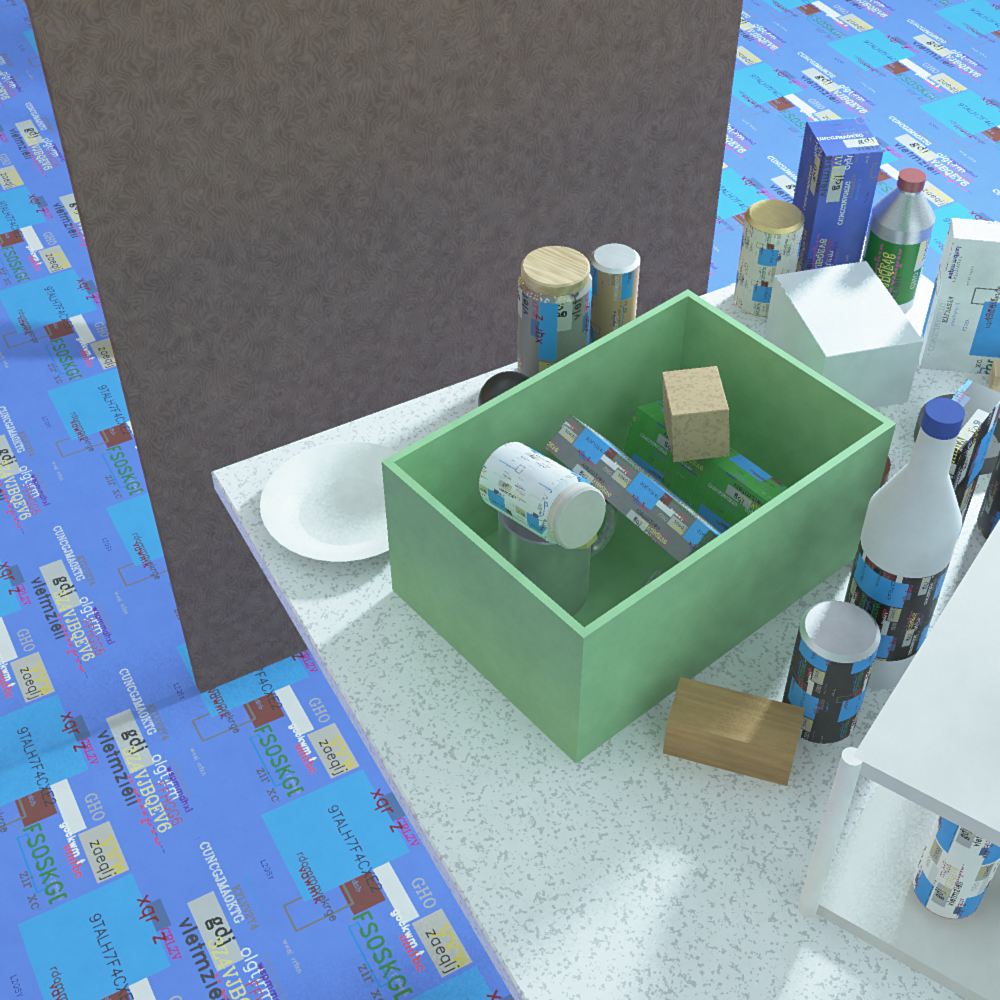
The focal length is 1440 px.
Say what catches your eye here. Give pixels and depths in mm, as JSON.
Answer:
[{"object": "box", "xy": [631, 489], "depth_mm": 1288}, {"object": "plate", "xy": [329, 502], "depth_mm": 1457}]

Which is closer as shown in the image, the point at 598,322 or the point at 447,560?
the point at 447,560

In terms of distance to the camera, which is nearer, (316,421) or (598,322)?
(598,322)

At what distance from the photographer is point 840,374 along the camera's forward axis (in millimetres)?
1509

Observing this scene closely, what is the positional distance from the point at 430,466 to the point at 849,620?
1.275 ft

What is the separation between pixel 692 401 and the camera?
1.327m

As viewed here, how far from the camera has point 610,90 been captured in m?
1.858

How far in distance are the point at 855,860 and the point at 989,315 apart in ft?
2.188

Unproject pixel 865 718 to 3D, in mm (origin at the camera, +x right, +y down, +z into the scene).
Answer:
(323, 193, 1272)

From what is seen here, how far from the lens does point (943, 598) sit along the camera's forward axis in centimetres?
137.0

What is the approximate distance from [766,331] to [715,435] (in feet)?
1.149

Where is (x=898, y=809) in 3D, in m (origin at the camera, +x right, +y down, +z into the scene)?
(0.329, 0.255, 1.189)

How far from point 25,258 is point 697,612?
2211 mm

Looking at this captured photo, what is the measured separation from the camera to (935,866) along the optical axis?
108.7cm

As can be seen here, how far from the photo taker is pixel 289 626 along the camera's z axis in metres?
2.220

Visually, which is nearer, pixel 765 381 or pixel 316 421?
pixel 765 381

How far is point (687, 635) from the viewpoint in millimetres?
1244

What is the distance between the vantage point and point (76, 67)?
1.486 m
